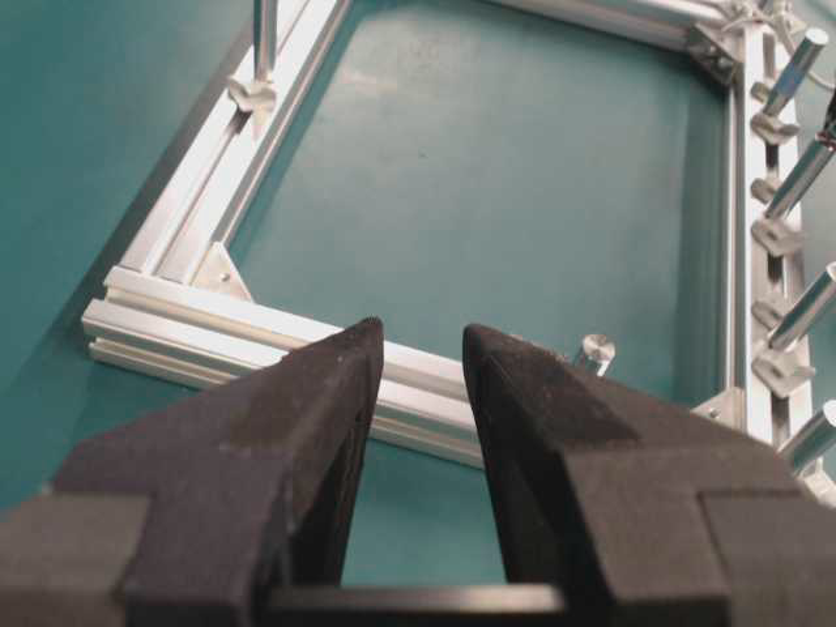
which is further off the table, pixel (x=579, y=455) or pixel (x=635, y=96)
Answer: pixel (x=579, y=455)
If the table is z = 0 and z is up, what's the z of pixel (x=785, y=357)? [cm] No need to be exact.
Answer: 3 cm
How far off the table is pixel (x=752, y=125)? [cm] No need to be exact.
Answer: 3 cm
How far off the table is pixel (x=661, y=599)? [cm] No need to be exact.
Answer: 26 cm
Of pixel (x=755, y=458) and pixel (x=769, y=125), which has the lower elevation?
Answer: pixel (x=769, y=125)
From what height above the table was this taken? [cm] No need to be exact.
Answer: 31 cm
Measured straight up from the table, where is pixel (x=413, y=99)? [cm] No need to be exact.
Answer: 0 cm
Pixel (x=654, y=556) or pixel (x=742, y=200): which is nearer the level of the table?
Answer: pixel (x=742, y=200)
